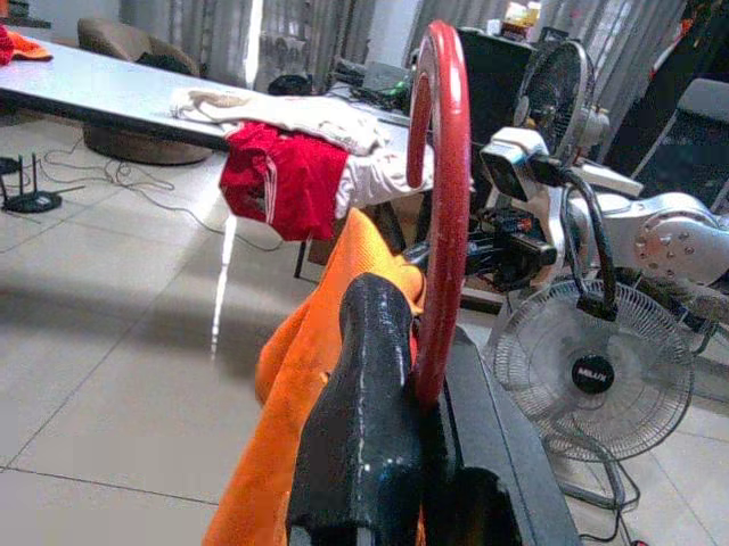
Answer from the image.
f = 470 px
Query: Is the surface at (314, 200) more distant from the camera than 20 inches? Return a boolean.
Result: true
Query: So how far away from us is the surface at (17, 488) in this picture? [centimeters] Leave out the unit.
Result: 84.5
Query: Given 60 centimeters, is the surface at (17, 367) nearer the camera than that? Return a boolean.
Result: false
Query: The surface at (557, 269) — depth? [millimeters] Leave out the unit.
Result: 312
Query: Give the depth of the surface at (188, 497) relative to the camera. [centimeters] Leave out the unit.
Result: 91.7
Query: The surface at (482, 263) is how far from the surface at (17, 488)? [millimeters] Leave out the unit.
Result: 981
